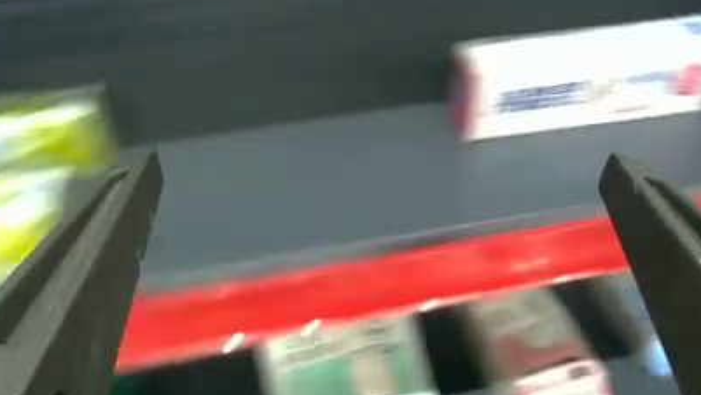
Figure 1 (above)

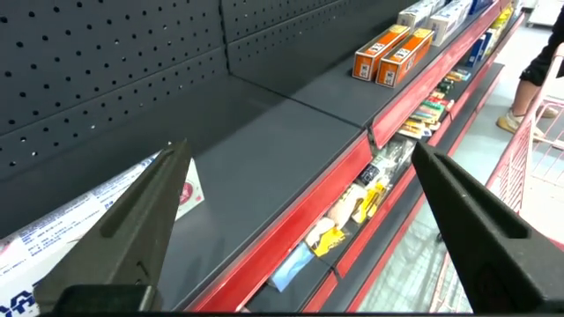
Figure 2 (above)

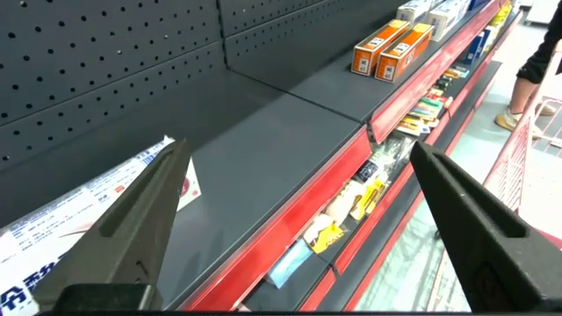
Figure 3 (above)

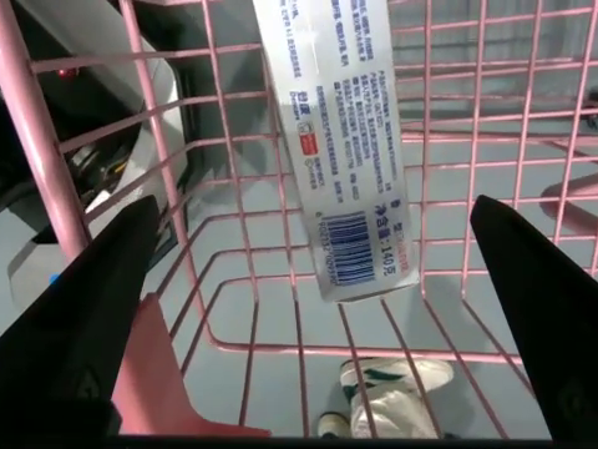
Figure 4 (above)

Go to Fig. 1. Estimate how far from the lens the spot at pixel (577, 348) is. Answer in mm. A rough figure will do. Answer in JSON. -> {"result_mm": 713}
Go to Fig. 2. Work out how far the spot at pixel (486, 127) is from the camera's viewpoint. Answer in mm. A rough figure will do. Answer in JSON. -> {"result_mm": 1905}
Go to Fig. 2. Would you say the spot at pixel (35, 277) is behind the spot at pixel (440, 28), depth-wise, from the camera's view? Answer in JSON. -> {"result": false}
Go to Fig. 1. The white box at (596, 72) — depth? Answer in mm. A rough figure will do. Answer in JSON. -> {"result_mm": 398}
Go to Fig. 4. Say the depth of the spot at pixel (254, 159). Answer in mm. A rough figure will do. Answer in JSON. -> {"result_mm": 870}
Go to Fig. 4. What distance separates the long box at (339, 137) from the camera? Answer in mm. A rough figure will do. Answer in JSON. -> {"result_mm": 145}
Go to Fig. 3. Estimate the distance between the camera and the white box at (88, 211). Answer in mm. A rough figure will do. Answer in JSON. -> {"result_mm": 246}
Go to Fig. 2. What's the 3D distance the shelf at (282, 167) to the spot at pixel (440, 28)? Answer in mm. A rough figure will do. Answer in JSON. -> {"result_mm": 516}
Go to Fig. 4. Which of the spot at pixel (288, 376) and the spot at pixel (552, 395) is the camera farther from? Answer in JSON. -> {"result": "spot at pixel (288, 376)"}
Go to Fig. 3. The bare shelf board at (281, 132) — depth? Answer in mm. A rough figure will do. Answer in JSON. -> {"result_mm": 407}
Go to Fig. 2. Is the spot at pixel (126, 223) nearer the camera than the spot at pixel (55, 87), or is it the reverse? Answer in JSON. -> {"result": "spot at pixel (126, 223)"}
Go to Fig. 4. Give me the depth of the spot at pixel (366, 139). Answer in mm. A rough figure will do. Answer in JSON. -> {"result_mm": 145}
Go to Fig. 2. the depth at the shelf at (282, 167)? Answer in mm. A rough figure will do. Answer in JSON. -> {"result_mm": 367}
